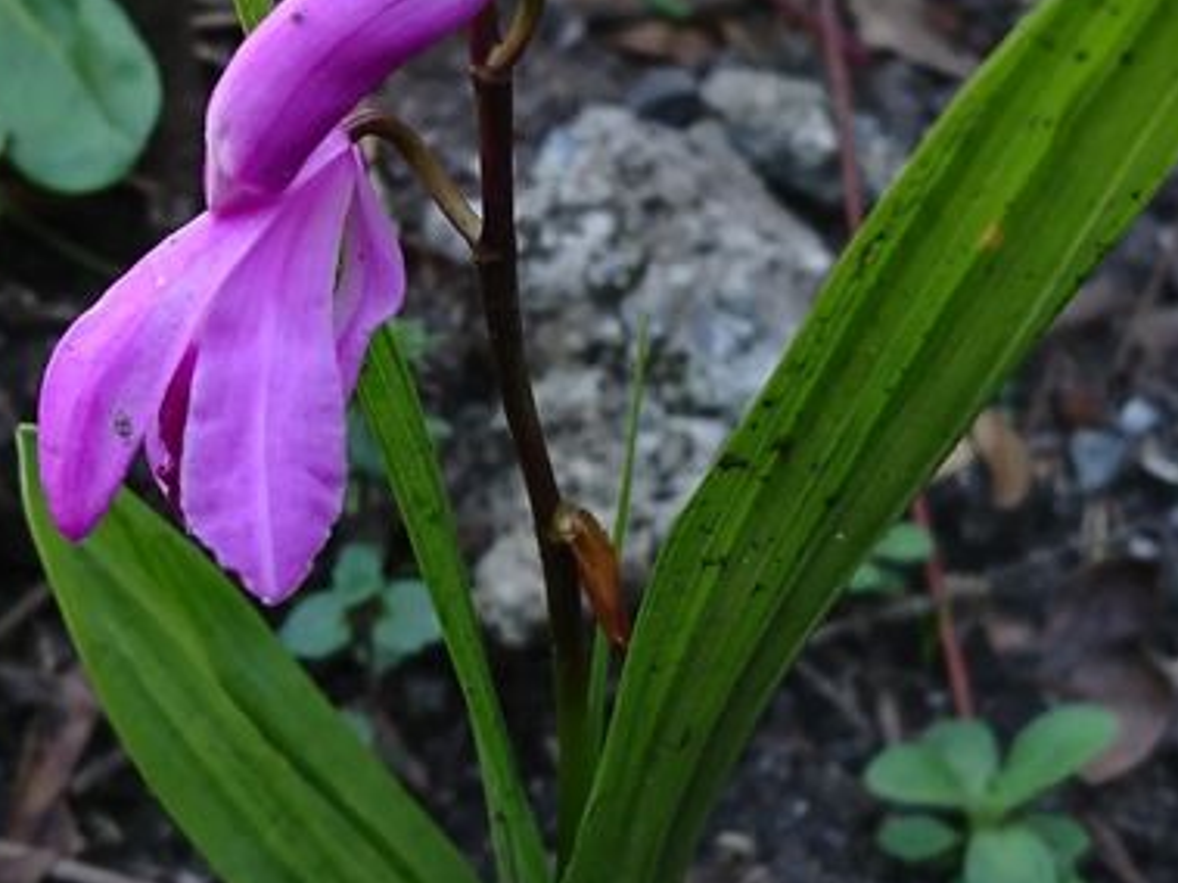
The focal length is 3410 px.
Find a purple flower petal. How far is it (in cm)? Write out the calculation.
Position in the image: (271, 390)
Endpoints: (253, 595), (327, 144)
Size in pixels = sqrt((327 - 253)^2 + (595 - 144)^2) = 457 px
True size: about 3.2 cm
Depth = focal length * true size / size in pixels = 3410 * 3.2 / 457 = 23.9 cm
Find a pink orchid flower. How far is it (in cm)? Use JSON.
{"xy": [265, 281], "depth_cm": 23.9}
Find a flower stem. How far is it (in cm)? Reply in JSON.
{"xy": [505, 312], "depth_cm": 26.5}
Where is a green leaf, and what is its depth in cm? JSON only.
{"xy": [989, 244], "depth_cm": 24.2}
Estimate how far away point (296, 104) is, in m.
0.233
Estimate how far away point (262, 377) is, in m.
0.236
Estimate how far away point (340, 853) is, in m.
0.300
